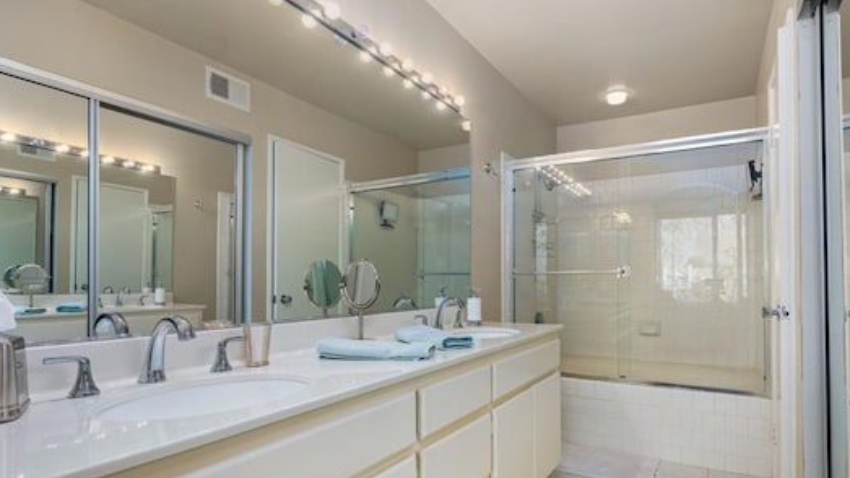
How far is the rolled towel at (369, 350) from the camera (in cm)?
140.8
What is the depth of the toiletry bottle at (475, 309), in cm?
249.0
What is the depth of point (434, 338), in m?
1.754
